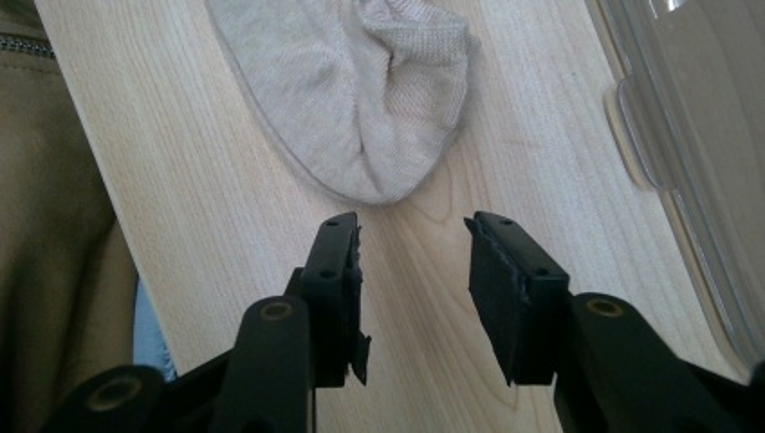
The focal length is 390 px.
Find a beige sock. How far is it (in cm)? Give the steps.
Pixel: (354, 65)
Opposite edges: (251, 101), (462, 101)
Size in the image = 462 - 251 = 211 px
Physical size ~ 7.9 cm
Depth = focal length * physical size / size in the image = 390 * 7.9 / 211 = 14.6 cm
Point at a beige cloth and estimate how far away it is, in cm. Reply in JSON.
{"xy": [67, 271], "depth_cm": 17.2}
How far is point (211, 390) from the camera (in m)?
0.064
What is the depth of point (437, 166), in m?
0.148
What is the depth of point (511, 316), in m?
0.074
